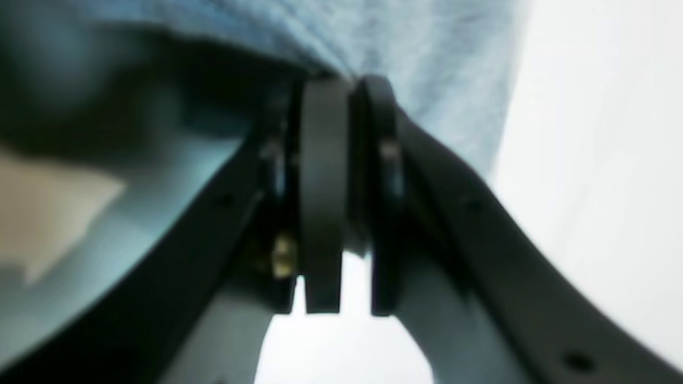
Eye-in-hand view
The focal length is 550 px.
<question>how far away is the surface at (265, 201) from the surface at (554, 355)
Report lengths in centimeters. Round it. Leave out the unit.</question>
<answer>5</answer>
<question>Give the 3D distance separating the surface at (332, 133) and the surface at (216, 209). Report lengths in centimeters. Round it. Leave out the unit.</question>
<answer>3</answer>
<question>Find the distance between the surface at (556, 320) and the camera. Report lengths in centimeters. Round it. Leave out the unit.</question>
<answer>6</answer>
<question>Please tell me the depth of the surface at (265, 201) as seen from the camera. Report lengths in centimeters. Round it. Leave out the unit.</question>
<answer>9</answer>
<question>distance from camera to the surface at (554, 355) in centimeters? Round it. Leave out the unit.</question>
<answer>6</answer>
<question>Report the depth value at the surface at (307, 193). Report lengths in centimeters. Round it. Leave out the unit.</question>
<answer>9</answer>
